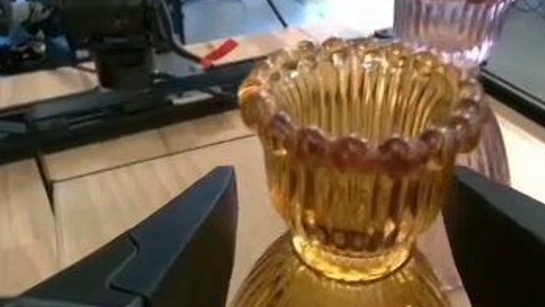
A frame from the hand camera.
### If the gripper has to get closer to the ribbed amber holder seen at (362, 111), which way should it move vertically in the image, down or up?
Up

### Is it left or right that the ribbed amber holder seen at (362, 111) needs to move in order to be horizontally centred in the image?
Left

